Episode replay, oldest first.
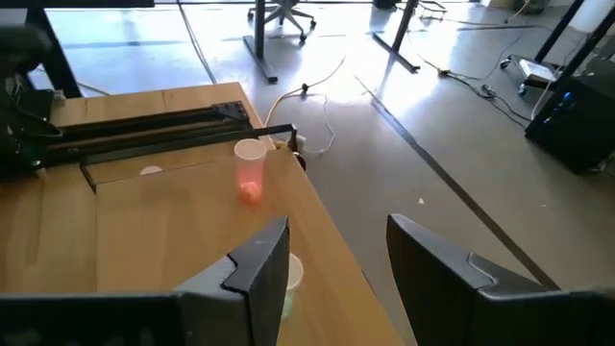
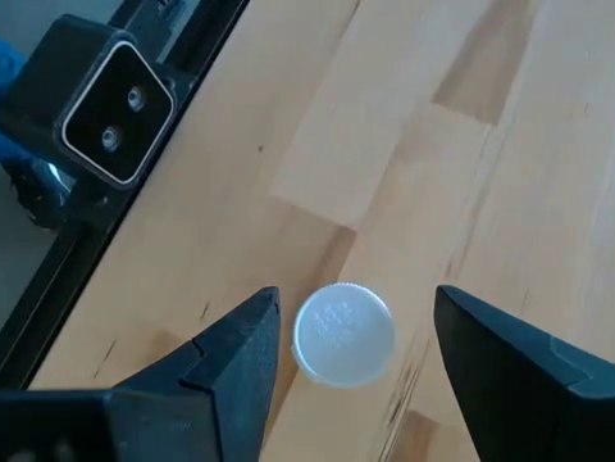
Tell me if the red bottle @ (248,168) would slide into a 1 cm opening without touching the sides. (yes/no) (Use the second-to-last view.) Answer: no
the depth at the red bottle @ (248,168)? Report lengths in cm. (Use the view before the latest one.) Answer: 26.9 cm
